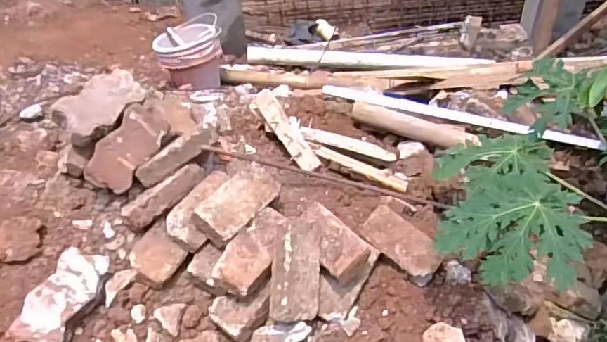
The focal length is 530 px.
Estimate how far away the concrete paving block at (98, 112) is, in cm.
130.6
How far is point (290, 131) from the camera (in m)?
1.51
